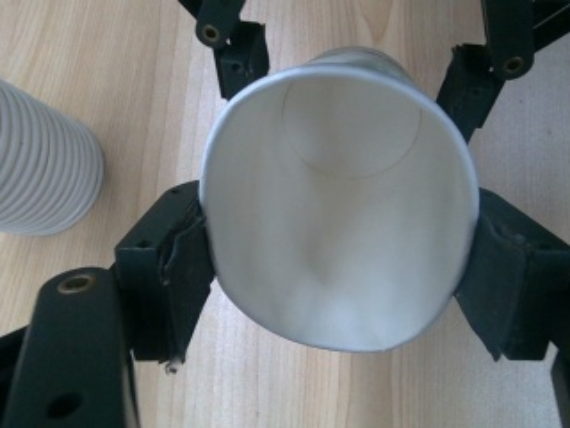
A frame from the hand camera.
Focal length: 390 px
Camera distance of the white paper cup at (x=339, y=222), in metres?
0.128
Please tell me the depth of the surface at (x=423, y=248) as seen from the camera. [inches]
3.9
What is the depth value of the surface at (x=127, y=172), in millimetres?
227
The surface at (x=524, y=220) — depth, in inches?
3.1
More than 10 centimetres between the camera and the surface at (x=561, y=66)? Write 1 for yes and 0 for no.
1
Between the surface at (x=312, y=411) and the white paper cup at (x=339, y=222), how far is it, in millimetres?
112
